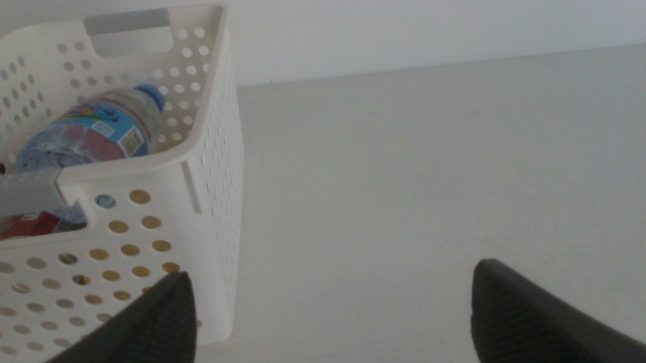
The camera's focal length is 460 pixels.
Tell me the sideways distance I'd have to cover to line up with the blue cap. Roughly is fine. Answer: 7 inches left
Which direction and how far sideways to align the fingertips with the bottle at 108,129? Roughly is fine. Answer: 6 inches left
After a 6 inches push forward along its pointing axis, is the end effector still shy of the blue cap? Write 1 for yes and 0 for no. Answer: 1
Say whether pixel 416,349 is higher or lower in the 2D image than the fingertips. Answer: lower
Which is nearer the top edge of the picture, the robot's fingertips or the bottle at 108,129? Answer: the bottle at 108,129
